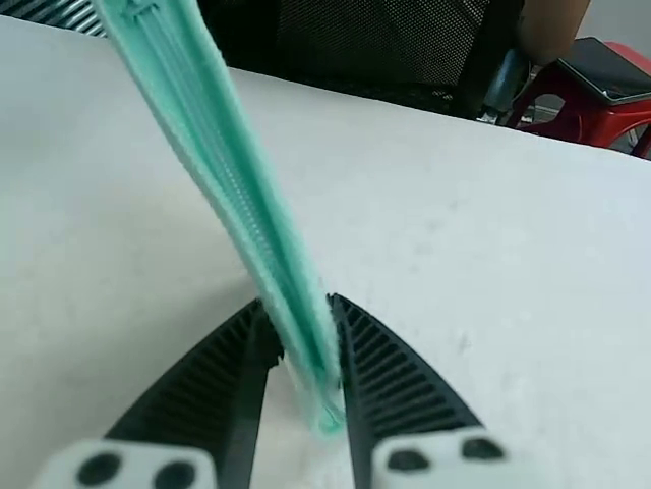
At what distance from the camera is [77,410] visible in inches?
9.67

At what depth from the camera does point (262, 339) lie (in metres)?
0.114

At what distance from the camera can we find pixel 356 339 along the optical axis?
0.382 ft

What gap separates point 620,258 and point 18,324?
0.380m

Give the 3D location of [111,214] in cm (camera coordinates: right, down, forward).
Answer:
(-14.1, -1.6, 31.4)

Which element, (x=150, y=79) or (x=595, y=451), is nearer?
(x=150, y=79)

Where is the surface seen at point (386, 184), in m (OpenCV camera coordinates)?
(0.049, -0.039, 0.338)

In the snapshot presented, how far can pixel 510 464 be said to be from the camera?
0.244 feet

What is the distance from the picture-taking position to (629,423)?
254 millimetres

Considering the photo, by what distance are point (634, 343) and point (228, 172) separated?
0.284 metres

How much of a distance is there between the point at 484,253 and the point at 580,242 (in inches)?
2.69

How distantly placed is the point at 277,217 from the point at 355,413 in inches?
1.80

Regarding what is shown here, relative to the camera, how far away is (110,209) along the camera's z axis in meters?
0.316

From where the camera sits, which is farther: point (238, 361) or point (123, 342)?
point (123, 342)

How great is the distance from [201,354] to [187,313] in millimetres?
179

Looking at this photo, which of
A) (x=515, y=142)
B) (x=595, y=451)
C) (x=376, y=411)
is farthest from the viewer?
(x=515, y=142)

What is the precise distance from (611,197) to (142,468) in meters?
0.366

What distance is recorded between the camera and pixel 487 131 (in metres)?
0.371

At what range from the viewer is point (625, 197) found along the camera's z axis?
34.0 cm

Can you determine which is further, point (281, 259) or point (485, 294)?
point (485, 294)

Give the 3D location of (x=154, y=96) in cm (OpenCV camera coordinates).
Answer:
(-3.4, -2.9, 9.7)

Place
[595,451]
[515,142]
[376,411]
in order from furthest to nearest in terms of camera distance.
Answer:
1. [515,142]
2. [595,451]
3. [376,411]

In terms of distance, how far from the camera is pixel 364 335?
0.118 meters
